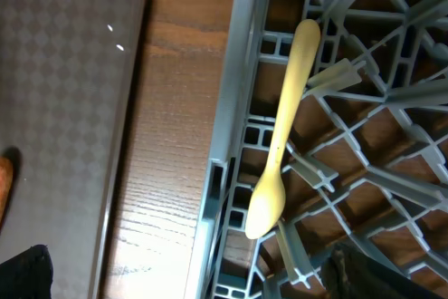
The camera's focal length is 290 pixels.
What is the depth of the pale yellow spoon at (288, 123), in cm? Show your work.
True size: about 15.3 cm
Opposite edges: (258, 238), (315, 22)
Size in pixels = sqrt((315 - 258)^2 + (238 - 22)^2) = 223 px
Distance = focal length * true size / size in pixels = 290 * 15.3 / 223 = 19.9 cm
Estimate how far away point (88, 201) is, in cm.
27.4
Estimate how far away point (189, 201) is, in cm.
25.7
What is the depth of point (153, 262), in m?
0.273
